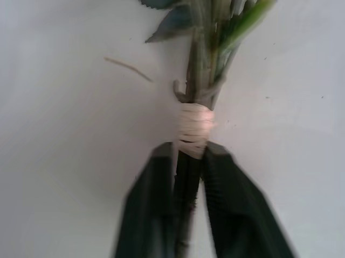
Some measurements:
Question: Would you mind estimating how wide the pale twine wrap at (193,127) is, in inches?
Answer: 0.5in

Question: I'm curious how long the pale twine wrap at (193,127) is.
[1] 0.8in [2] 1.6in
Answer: 1

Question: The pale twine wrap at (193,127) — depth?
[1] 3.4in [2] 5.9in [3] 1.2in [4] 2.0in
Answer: 1

